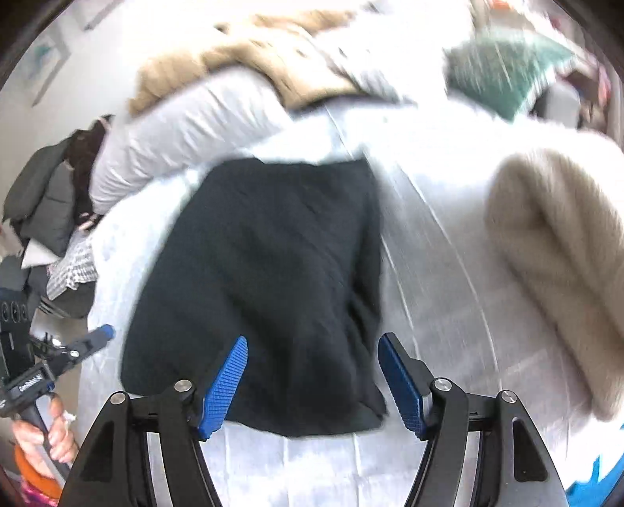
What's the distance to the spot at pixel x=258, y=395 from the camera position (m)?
0.181

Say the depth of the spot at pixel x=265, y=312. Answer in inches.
8.3

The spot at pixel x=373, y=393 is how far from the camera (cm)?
16.1

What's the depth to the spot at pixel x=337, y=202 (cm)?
25.2

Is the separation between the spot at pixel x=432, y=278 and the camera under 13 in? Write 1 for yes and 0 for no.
1

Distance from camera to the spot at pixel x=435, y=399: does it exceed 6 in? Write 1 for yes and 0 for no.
0

